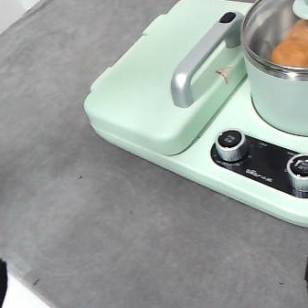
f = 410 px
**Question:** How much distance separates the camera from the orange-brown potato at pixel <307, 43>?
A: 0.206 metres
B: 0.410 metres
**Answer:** B

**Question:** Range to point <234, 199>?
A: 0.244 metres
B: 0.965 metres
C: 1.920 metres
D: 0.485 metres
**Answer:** D

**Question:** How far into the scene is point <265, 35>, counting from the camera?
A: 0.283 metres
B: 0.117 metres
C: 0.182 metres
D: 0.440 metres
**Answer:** D

